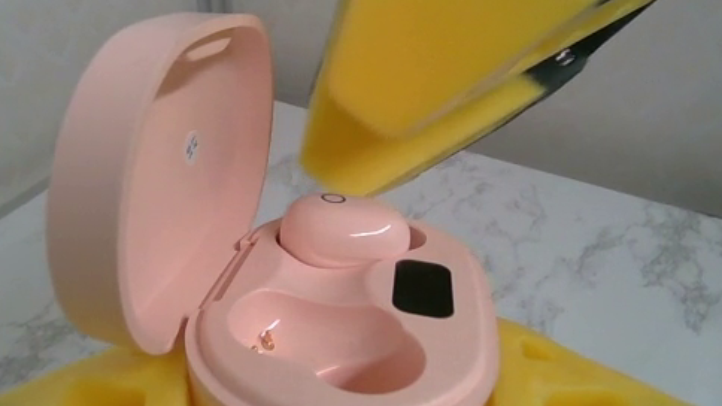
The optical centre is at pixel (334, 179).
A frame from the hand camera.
1. Determine the 3D coordinates of the small pink plastic earbud in the camera frame, defined as x right, y down, z forward, and express them in cm.
[0.1, 0.8, 9.2]
